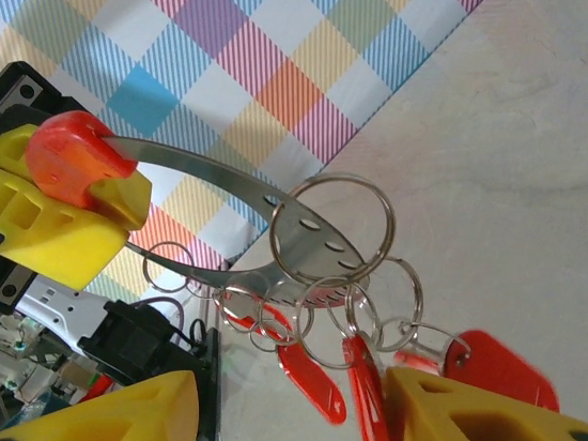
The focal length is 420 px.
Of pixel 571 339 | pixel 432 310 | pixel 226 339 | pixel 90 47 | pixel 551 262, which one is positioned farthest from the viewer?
pixel 90 47

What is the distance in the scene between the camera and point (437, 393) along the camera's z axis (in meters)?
0.076

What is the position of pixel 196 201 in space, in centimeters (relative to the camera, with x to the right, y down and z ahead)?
(-18.0, -3.4, 76.9)

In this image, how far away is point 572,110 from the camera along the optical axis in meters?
0.348

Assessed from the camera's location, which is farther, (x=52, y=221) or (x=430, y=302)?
(x=430, y=302)

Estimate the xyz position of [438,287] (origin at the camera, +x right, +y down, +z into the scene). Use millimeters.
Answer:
(113, 52, 330)

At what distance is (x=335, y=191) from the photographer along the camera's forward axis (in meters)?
0.623

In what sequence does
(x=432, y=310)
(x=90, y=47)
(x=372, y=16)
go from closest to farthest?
1. (x=432, y=310)
2. (x=90, y=47)
3. (x=372, y=16)

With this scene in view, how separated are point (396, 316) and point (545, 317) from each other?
0.113 meters

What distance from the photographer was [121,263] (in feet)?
2.570

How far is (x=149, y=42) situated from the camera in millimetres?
670

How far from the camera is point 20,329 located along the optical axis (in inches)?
47.28

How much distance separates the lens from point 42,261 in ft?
0.449

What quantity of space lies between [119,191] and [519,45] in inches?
19.93

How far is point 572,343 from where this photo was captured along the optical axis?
22.6 centimetres

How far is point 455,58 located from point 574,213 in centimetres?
39.3

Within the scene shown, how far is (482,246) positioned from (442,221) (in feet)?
0.208

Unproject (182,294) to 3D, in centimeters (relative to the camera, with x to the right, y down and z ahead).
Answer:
(-22.3, 14.9, 82.9)

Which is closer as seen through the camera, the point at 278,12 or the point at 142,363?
the point at 142,363

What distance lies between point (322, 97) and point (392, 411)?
2.306 ft

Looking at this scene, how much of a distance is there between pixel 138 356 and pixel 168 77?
453mm

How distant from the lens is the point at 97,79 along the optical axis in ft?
2.219

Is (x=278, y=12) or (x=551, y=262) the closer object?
(x=551, y=262)
